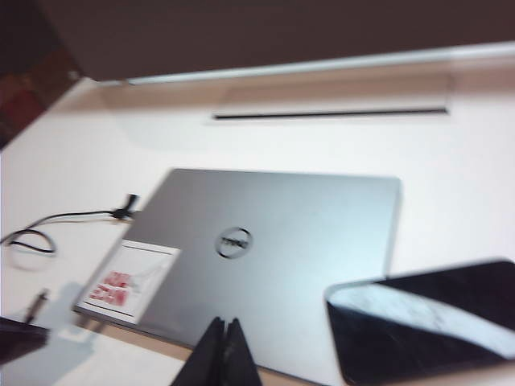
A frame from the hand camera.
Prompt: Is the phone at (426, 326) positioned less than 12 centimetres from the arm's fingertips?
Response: no

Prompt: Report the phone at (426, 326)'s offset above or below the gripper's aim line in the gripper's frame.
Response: down by 16.4 centimetres

